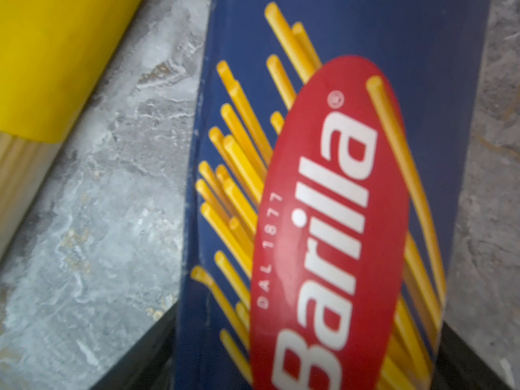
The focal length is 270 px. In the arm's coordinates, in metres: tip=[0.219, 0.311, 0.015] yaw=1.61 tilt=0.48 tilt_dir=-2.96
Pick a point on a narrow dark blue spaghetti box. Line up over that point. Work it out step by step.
Narrow dark blue spaghetti box: pixel (325, 10)
Going straight down, the gripper lands at: (294, 305)
Error right in the picture ~ 0.010 m
Error up in the picture ~ 0.083 m
Picture right, in the arm's axes = (cos(yaw), sin(yaw)) = (cos(1.61), sin(1.61)) = (-0.039, 0.999)
Picture up, in the arm's axes = (-sin(yaw), cos(yaw)) = (-0.999, -0.039)
Move = error right * picture right + error up * picture up = 0.010 * (-0.039, 0.999) + 0.083 * (-0.999, -0.039) = (-0.083, 0.007) m
New position = tip + move = (0.219, 0.311) + (-0.083, 0.007) = (0.136, 0.318) m
Distance to move = sqrt((-0.083)**2 + 0.007**2) = 0.083 m
Lined up before moving (within 0.02 m)? 0.083 >= 0.02, so no
